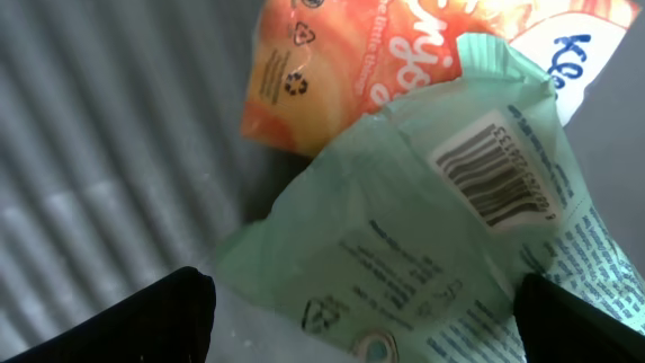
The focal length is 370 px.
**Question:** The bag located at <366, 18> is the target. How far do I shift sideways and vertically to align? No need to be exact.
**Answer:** Move 2 mm to the right and 64 mm up.

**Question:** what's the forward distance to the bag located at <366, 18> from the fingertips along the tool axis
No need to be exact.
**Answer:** 31 mm more.

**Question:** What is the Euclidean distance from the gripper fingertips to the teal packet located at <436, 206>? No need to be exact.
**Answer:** That's about 32 mm.

